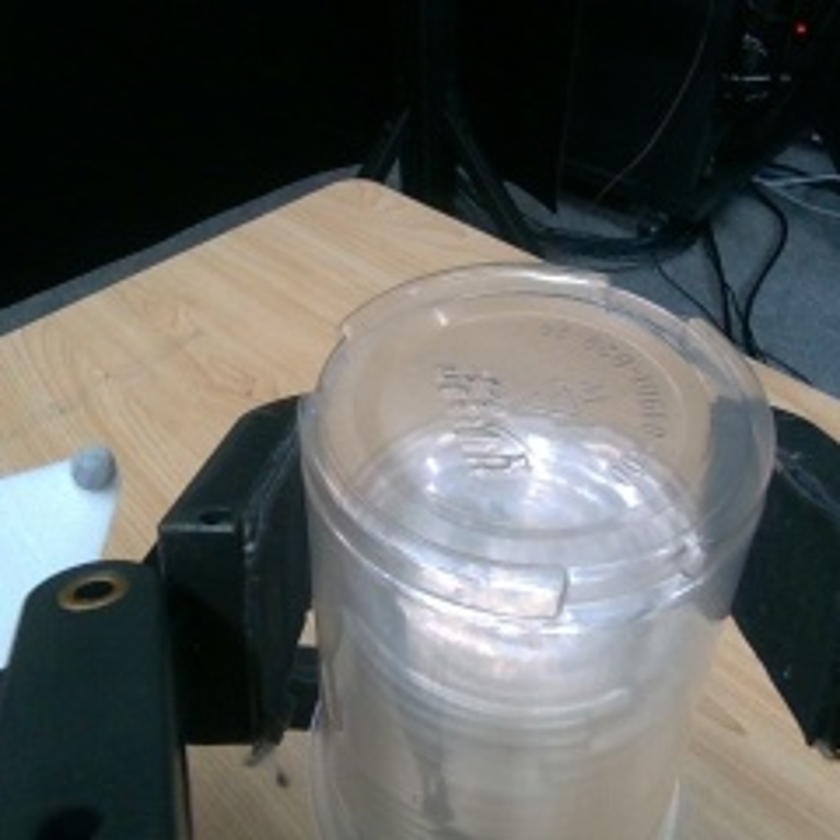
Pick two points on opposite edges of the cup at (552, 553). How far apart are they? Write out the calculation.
Real span ≈ 4.7 cm
Edge pixels: (313, 553), (743, 553)
Apparent span = 743 - 313 = 430 px
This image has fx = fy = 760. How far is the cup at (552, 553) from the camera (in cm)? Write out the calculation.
Distance from the camera = focal length · real span / apparent span = 760 · 4.7 / 430 = 8.3 cm
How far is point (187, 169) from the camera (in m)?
1.435
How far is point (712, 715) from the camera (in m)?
0.266
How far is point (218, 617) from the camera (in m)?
0.075
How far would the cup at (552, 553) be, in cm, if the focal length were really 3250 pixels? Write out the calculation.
Distance from the camera = focal length · real span / apparent span = 3250 · 4.7 / 430 = 35.5 cm
